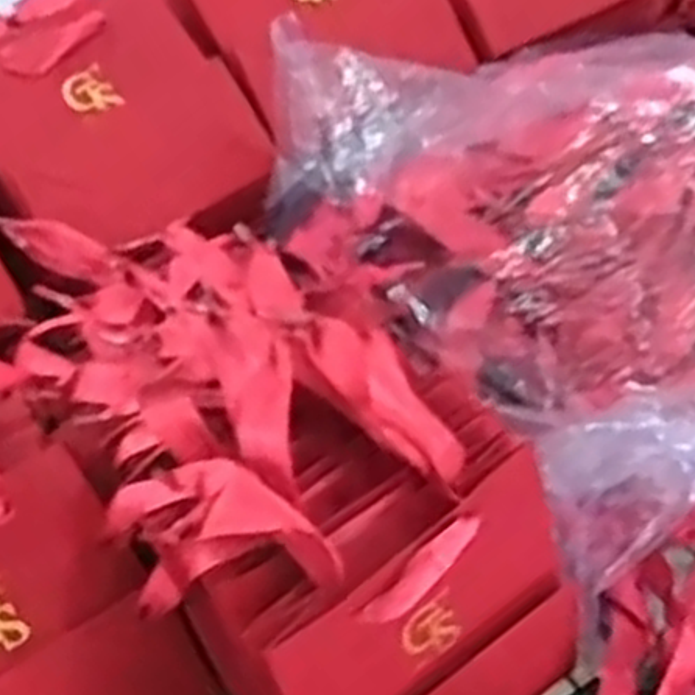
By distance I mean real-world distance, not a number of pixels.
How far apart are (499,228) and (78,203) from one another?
224 millimetres

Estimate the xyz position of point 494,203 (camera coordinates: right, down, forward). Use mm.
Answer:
(74, -72, 604)

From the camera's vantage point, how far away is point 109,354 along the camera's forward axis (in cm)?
54.5

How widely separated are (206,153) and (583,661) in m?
0.336

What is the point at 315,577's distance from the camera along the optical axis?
410 millimetres

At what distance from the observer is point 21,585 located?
1.587 ft

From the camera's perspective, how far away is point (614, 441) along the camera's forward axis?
1.597ft

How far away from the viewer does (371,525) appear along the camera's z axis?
0.423 meters

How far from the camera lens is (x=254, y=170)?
641 millimetres

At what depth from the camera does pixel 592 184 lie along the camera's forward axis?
0.572 meters

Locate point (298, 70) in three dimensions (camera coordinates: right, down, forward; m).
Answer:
(-0.026, -0.141, 0.611)

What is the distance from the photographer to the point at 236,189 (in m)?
0.638

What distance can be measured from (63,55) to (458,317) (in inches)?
10.27

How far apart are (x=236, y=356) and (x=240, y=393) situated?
0.017 meters

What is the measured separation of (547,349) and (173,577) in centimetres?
25.4

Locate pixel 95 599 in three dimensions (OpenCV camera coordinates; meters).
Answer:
(-0.111, 0.111, 0.493)

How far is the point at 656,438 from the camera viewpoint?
0.474 metres

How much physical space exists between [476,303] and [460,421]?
142mm
